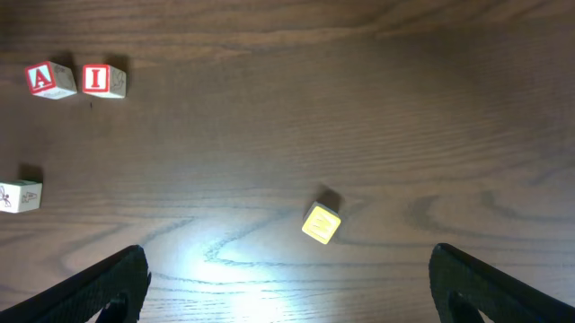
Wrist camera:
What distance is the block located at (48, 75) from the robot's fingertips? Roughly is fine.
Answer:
roughly 36 centimeters
